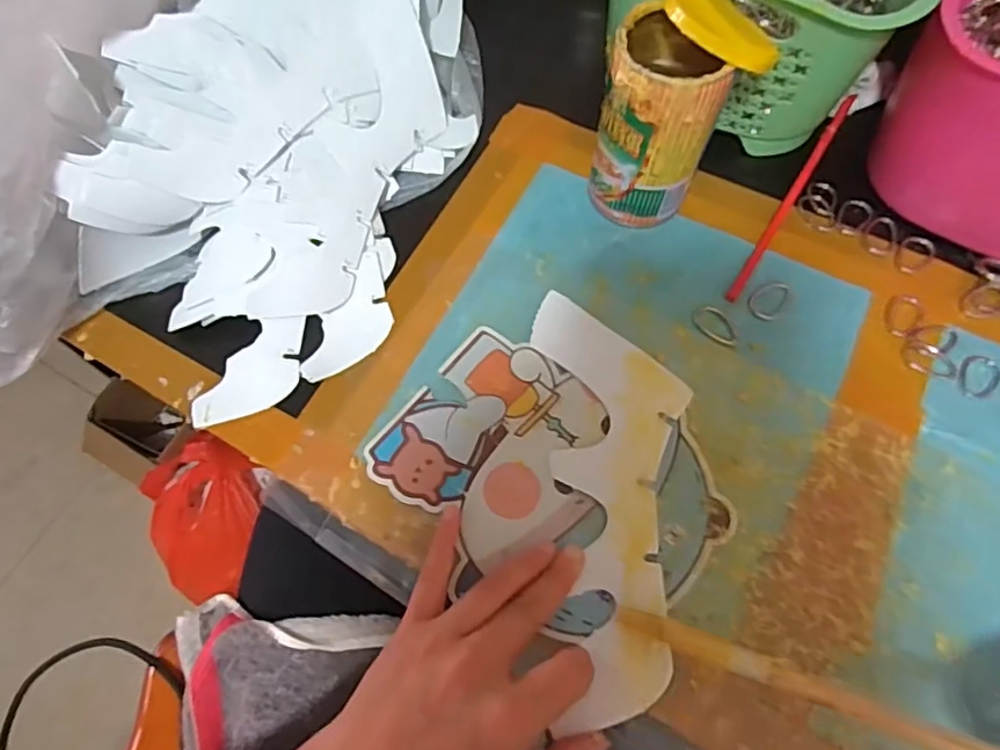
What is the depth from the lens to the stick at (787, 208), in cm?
43.1
